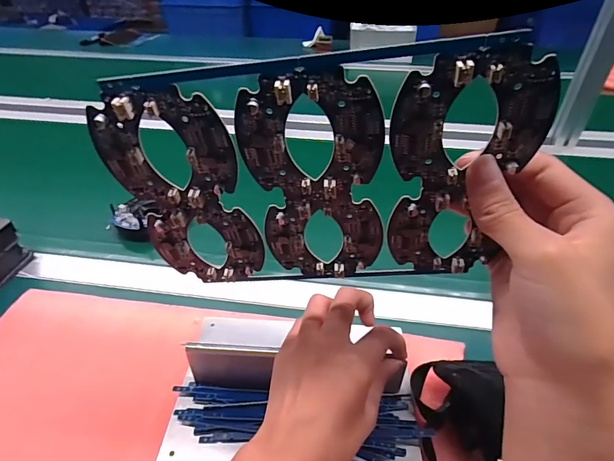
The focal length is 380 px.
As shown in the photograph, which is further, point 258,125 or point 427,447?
point 427,447

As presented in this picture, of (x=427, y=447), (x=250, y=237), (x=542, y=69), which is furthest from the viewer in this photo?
(x=427, y=447)

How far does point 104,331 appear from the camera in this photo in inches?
15.37

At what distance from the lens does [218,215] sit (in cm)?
21.2

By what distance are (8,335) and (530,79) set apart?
18.97 inches

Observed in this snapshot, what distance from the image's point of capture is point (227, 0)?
241.7 cm

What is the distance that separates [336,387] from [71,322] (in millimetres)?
310

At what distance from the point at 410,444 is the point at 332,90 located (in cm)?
27.4

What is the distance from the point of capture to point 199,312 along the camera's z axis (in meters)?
0.408

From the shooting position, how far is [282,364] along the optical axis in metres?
0.262

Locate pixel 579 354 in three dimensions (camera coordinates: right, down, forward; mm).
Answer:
(100, 46, 139)

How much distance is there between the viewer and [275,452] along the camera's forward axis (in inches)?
8.79

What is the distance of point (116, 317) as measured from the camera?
402mm

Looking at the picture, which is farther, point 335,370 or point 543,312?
point 335,370

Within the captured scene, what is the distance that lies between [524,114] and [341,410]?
0.608ft

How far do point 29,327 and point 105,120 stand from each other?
12.90 inches

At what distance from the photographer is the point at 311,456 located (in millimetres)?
219

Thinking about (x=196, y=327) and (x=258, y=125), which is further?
(x=196, y=327)

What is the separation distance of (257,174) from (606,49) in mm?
770

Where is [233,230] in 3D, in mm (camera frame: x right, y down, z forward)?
(-43, 0, 220)

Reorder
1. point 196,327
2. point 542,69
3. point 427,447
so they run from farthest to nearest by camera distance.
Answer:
point 196,327 → point 427,447 → point 542,69

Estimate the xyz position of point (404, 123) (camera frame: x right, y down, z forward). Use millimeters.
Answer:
(43, -47, 167)

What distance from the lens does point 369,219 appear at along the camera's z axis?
0.685 feet
